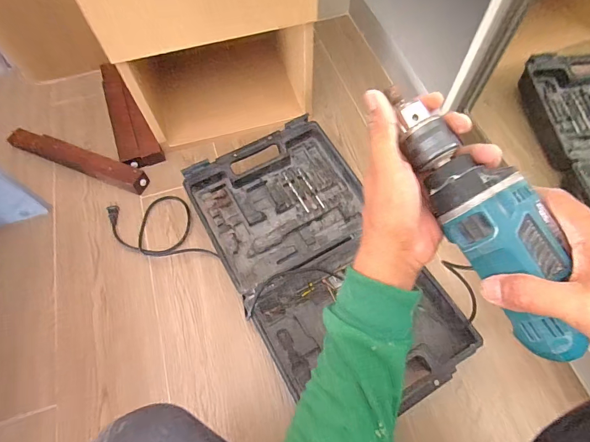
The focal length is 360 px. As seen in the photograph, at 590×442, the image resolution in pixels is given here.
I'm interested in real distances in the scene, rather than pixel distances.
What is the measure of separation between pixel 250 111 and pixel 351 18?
19.06 inches

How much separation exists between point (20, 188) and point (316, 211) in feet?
2.188

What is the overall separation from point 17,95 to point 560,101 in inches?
59.41

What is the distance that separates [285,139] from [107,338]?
1.856ft

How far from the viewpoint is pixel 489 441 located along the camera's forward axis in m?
0.620

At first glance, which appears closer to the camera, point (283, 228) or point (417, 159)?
point (417, 159)

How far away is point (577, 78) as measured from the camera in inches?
36.00

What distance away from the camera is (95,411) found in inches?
25.37

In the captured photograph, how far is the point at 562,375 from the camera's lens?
0.662 metres

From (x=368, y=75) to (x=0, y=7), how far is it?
3.525 feet

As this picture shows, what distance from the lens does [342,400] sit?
0.971ft

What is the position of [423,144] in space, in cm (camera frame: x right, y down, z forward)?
(10.9, -6.5, 30.2)

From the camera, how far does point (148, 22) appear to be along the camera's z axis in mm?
685

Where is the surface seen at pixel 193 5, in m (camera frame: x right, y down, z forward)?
(-0.205, -0.434, 0.716)

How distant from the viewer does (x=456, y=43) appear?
943 millimetres

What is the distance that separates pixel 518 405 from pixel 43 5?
1594mm

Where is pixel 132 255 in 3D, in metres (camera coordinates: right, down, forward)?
(-0.362, 0.077, 0.794)

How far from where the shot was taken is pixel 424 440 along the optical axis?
624 mm

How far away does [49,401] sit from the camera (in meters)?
0.657

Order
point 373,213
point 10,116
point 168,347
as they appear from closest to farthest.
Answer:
1. point 373,213
2. point 168,347
3. point 10,116

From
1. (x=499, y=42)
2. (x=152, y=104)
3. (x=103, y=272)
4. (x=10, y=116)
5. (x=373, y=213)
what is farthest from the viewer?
(x=10, y=116)

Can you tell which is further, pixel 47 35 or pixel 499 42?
pixel 47 35

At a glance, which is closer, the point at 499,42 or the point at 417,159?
the point at 417,159
